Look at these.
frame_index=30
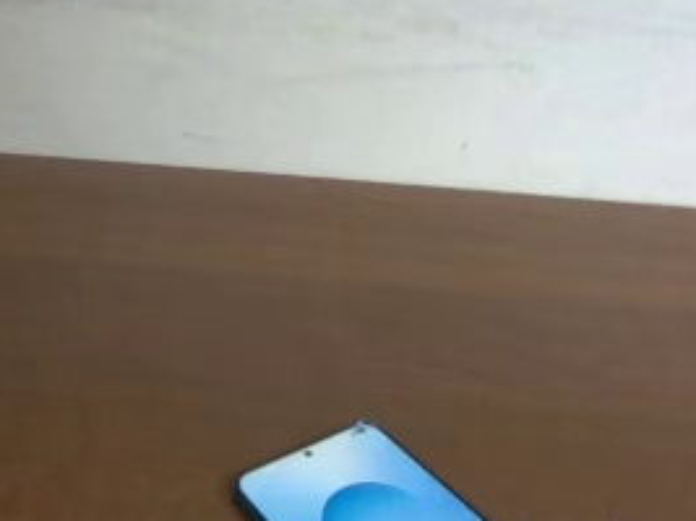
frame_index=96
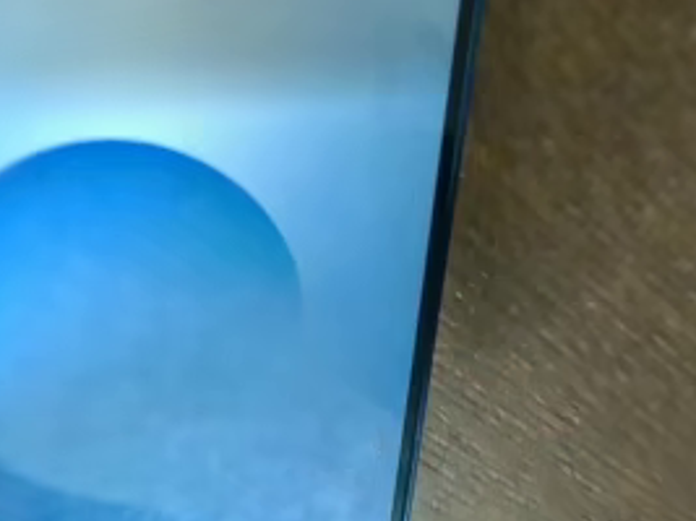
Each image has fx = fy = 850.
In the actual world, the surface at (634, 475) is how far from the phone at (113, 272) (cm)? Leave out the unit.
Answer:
8.6
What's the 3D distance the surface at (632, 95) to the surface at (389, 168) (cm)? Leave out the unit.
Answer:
3.3
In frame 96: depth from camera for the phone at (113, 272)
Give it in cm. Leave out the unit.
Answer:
10.2
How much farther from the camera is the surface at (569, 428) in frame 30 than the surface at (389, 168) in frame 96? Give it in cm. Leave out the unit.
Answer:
30.3
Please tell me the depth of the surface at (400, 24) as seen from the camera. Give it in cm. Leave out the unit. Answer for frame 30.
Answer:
58.0
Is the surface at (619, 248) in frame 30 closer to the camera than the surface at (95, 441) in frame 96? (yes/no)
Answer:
no
